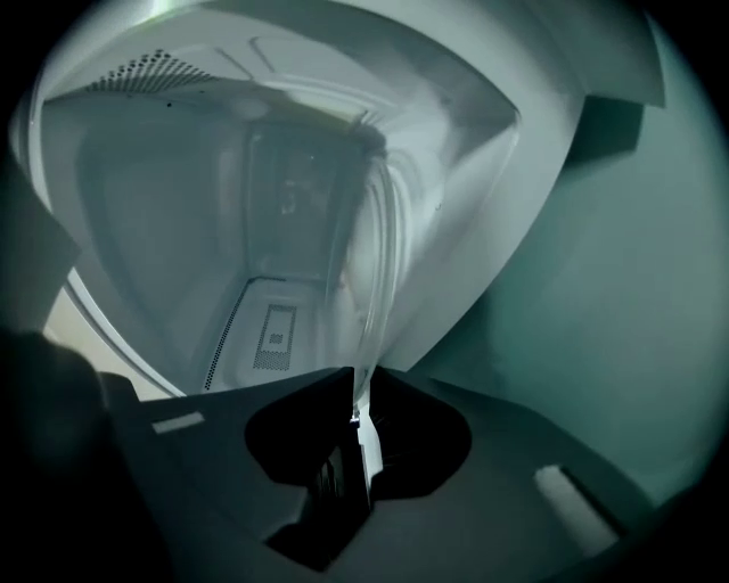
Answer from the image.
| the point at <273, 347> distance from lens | 24.5 cm |
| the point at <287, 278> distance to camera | 35.0 cm |
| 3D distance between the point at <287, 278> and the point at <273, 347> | 15.8 cm |
